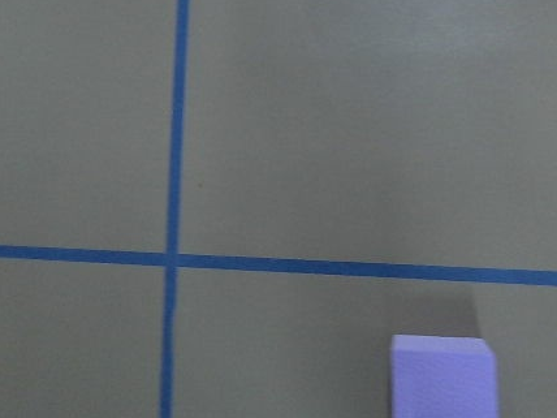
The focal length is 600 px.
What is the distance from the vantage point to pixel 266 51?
1.500 feet

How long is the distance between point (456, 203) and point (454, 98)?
0.077 meters

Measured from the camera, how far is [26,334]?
487mm

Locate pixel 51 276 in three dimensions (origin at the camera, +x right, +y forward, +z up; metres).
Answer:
(-0.178, 0.485, -0.053)

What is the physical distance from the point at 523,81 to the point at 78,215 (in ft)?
1.157

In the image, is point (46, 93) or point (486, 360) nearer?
point (486, 360)

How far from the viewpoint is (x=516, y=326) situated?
1.360ft

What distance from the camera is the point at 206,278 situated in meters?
0.460

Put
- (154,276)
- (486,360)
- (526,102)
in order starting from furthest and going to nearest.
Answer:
(154,276)
(526,102)
(486,360)

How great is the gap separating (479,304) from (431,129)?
0.421 feet

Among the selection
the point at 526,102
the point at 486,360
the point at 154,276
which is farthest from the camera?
the point at 154,276

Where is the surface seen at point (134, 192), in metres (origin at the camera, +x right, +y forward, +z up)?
(-0.112, 0.475, 0.014)

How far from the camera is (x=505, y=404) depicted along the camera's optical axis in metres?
0.414

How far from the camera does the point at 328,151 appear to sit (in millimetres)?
445

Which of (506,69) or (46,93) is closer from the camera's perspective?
(506,69)

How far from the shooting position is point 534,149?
41.5 cm

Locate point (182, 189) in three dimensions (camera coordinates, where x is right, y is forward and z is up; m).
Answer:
(-0.073, 0.466, 0.015)

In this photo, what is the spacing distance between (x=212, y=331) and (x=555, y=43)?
0.326 metres

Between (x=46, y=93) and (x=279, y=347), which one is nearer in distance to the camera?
(x=279, y=347)

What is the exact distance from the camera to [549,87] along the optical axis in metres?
0.415

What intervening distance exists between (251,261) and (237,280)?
18 mm

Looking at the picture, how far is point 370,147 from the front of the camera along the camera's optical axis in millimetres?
439

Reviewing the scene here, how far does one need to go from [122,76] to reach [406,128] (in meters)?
0.228
